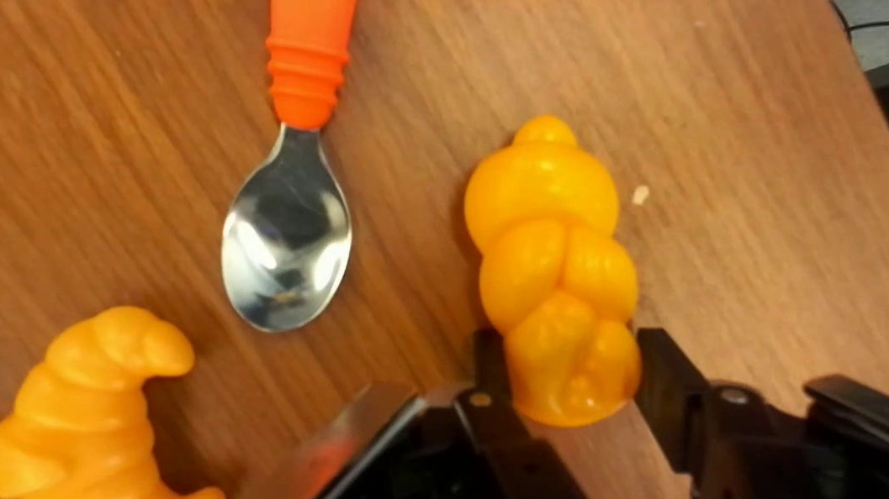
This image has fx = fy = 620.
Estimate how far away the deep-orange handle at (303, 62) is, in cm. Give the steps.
True span ≈ 1.7 cm
Edge pixels: (271, 59), (343, 66)
Span in pixels = √((343 - 271)² + (66 - 59)²) = 72 px
Depth = focal length · true span / span in pixels = 620 · 1.7 / 72 = 14.6 cm
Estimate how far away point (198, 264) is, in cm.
16.5
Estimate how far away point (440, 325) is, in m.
0.174
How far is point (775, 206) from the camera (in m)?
0.180
